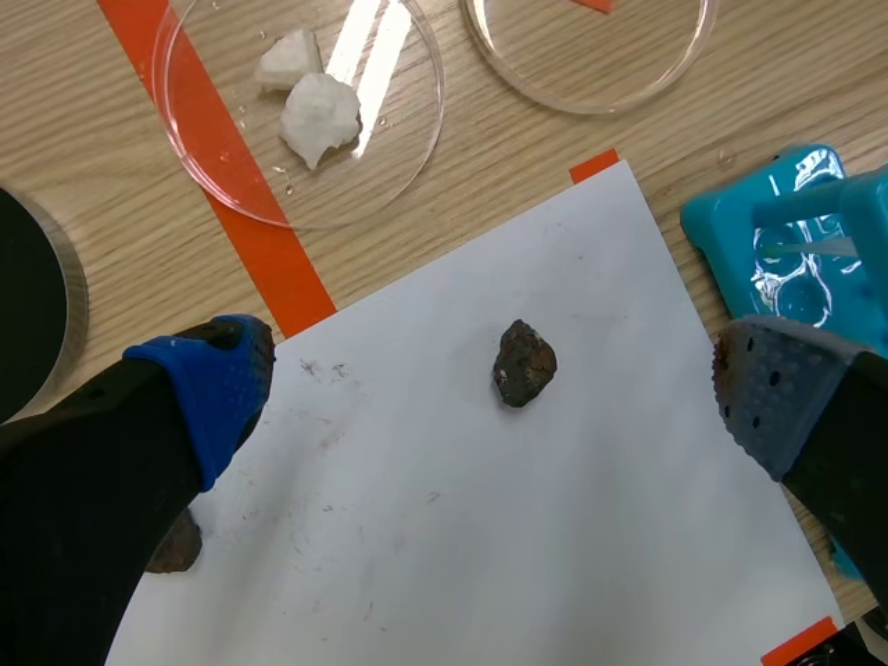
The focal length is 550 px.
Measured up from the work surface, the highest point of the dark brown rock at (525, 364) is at 20mm.
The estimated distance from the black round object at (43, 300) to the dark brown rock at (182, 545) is 89mm.
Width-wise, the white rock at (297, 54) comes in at 14mm.
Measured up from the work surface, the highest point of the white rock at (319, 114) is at 16mm.
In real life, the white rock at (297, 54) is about 22mm long.
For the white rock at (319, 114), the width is 27mm.
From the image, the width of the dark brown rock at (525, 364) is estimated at 23mm.
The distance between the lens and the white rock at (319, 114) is 171mm.
